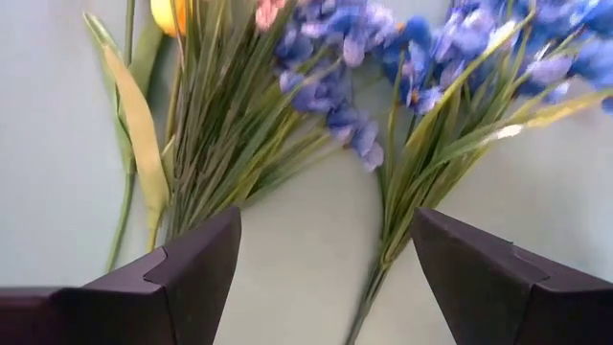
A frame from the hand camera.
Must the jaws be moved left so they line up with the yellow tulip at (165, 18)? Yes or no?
yes

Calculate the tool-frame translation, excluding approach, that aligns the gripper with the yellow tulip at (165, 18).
Left 0.089 meters, up 0.074 meters.

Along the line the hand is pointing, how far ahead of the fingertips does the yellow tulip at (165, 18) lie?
About 0.096 meters.

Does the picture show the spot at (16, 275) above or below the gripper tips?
Below.

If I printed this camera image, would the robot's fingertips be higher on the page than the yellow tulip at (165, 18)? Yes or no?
No.

